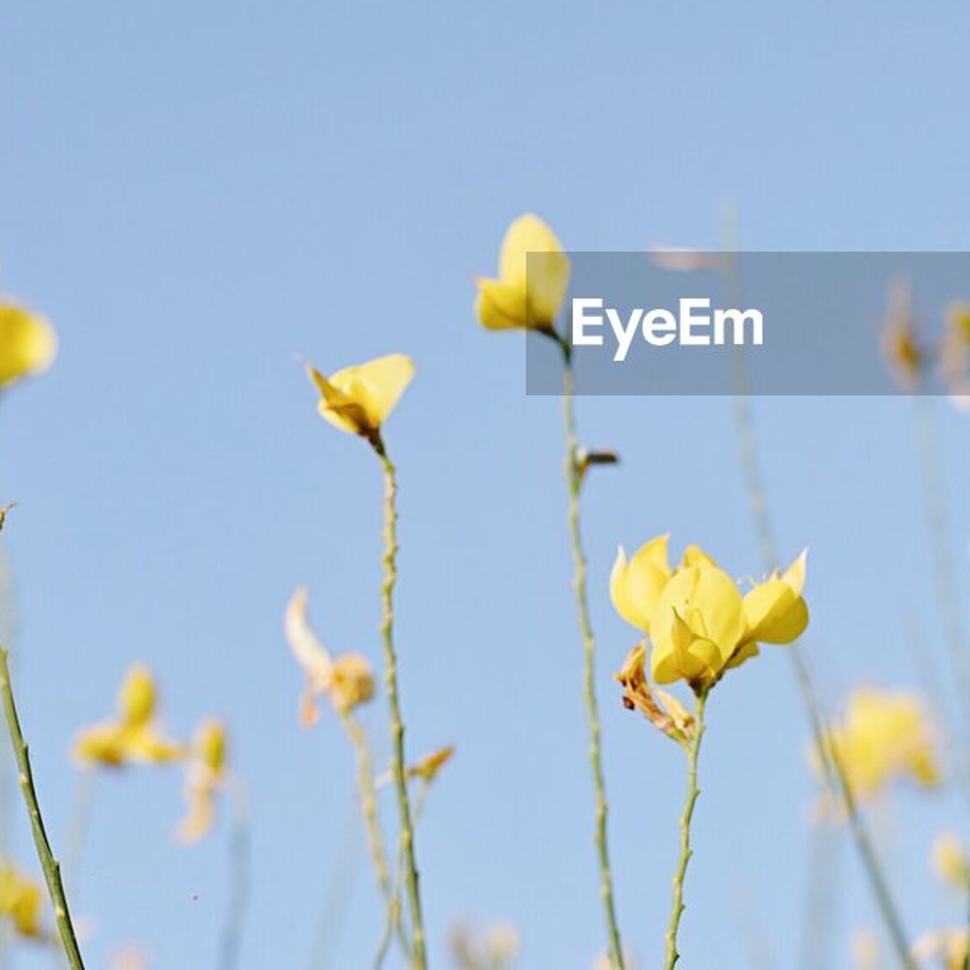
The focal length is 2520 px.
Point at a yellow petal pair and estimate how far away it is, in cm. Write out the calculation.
Location: (704, 611)
Opposite edges: (608, 594), (804, 628)
Size in pixels = sqrt((804 - 608)^2 + (628 - 594)^2) = 199 px
True size: about 3.8 cm
Depth = focal length * true size / size in pixels = 2520 * 3.8 / 199 = 48.1 cm
